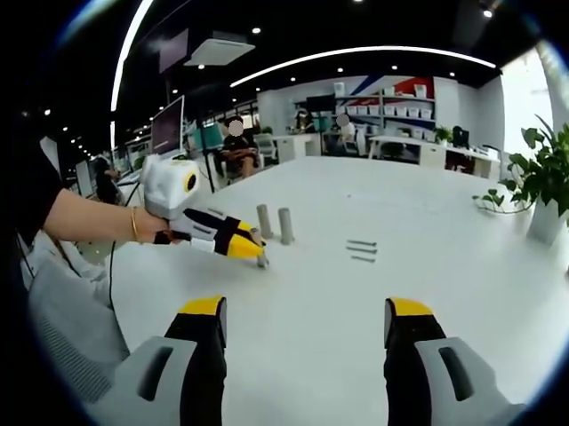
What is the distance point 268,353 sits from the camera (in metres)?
0.157

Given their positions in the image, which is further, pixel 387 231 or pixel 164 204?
pixel 387 231

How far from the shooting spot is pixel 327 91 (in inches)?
187.12

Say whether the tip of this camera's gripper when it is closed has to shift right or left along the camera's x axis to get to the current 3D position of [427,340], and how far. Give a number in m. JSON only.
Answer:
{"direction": "right", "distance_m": 0.070}

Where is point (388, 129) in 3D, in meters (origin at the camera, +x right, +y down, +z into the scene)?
(2.497, -2.396, 4.318)

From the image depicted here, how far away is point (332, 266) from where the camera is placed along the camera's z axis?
274 mm

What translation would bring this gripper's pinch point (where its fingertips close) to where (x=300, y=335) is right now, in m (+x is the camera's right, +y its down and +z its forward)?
(0.001, 0.068, 0.052)

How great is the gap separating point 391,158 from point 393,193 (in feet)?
12.559

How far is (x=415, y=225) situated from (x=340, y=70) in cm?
600.9

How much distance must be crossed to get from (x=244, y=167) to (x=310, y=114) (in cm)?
278.8

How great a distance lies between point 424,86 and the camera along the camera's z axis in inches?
127.76

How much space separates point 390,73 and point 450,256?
19.476 ft

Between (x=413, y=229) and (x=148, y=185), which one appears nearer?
(x=148, y=185)

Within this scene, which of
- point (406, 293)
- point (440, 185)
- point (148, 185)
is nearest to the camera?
point (148, 185)

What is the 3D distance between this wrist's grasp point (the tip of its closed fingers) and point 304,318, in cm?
9.2

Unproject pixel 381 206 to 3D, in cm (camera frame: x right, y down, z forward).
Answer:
(21.5, -2.6, 44.1)

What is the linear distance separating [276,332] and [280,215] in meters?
0.186

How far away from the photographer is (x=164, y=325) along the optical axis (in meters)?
0.177

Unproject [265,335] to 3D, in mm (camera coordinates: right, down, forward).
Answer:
(-35, 133, 178)

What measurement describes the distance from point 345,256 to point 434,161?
2775 millimetres

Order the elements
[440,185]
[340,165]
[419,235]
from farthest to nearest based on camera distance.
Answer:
1. [340,165]
2. [440,185]
3. [419,235]

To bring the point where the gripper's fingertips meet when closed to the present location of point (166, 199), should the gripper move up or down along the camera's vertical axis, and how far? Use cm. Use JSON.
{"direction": "up", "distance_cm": 8.2}

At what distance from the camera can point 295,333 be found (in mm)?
180

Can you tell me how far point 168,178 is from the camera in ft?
0.588

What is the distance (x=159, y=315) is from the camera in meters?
0.190

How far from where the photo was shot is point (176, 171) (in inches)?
7.24
